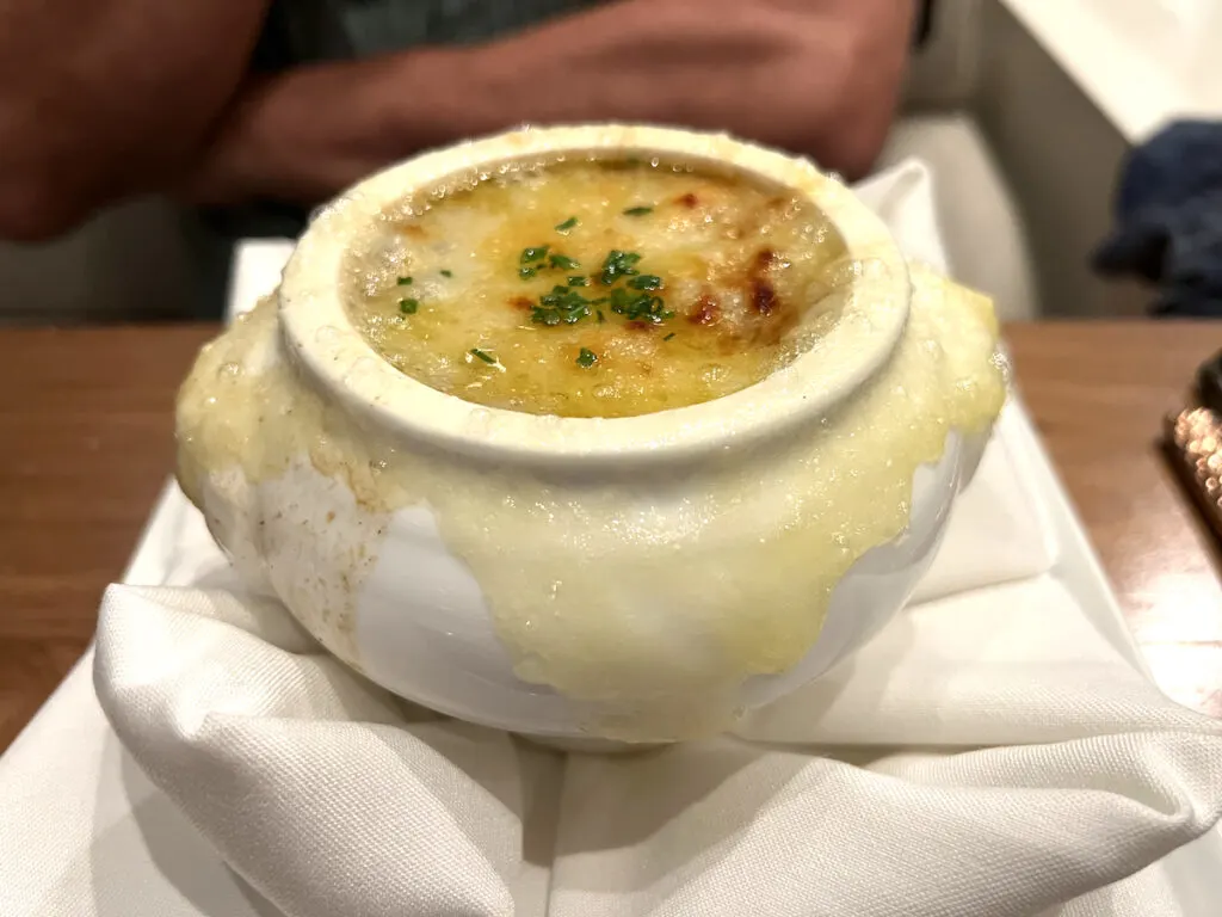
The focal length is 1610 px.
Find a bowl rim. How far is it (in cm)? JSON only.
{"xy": [592, 438], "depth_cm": 24.7}
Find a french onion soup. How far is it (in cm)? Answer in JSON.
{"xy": [597, 288], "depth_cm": 30.0}
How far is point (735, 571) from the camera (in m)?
0.250
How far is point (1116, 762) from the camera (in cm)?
26.5
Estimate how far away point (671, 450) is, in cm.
24.6
